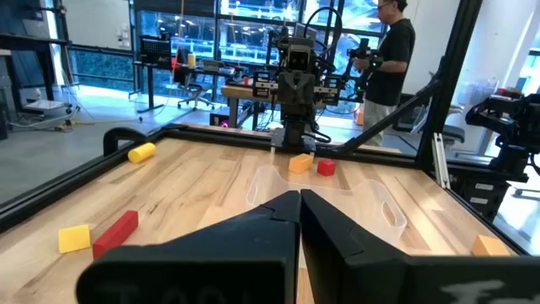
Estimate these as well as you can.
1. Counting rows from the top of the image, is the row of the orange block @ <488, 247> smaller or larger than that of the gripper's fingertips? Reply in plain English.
The row number is larger for the orange block @ <488, 247>.
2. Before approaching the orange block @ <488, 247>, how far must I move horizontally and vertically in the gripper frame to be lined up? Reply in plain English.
The alignment correction needed for the orange block @ <488, 247> in the gripper frame is 29.5 cm to the right and 20.0 cm down.
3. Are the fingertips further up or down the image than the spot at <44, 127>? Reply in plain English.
In the image, the fingertips appear further down.
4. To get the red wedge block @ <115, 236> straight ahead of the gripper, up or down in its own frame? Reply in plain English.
For pointing at the red wedge block @ <115, 236>, the required vertical shift in the gripper's own frame is down.
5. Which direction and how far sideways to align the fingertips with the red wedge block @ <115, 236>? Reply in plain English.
Laterally, the red wedge block @ <115, 236> lies away from the gripper tips by 20.3 cm to the left.
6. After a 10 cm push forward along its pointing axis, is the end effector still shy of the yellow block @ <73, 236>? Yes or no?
Yes
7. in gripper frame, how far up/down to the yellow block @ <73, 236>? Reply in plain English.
The up/down offset of the yellow block @ <73, 236> from the tool axis, in the tool frame, is 15.2 cm down.
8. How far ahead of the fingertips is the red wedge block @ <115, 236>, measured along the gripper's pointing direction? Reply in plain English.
The approach-axis offset between the TCP and the red wedge block @ <115, 236> is 17.9 cm.
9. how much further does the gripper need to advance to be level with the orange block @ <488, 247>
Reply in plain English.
The forward distance from the fingertips along the tool axis to the orange block @ <488, 247> is 22.1 cm.
